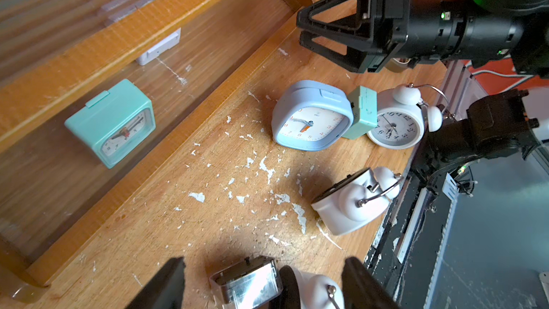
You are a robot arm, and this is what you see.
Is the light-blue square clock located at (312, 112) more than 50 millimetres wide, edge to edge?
yes

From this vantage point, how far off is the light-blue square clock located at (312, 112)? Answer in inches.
11.8 inches

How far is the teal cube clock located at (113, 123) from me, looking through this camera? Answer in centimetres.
19.6 centimetres

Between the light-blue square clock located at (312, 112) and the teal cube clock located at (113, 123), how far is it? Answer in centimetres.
21.1 centimetres

